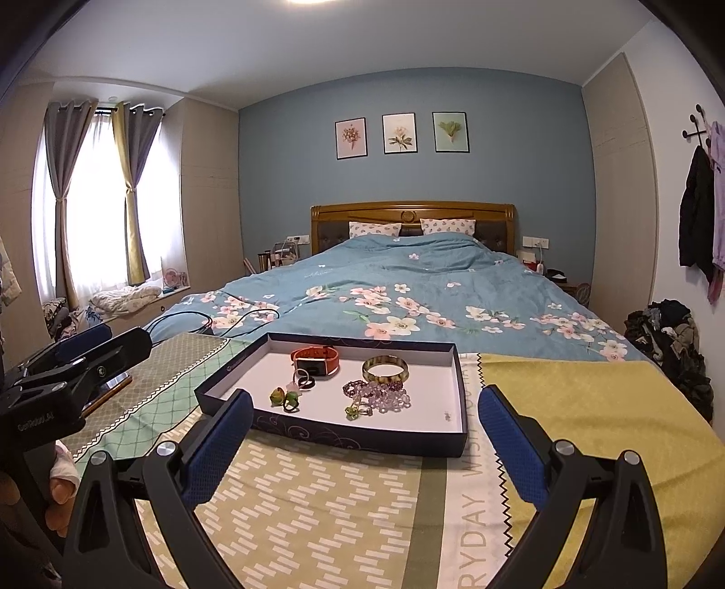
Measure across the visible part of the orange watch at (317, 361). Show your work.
Actual size ≈ 6.4 cm
Edges: (292, 361), (339, 361)
Size in pixels = 339 - 292 = 47 px
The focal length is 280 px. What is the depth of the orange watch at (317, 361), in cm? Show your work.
Distance = focal length · actual size / size in pixels = 280 · 6.4 / 47 = 38.1 cm
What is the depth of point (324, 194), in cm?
243.5
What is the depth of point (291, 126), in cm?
228.3
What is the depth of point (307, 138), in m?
2.293
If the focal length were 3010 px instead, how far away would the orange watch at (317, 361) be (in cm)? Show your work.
Distance = focal length · actual size / size in pixels = 3010 · 6.4 / 47 = 409.9 cm
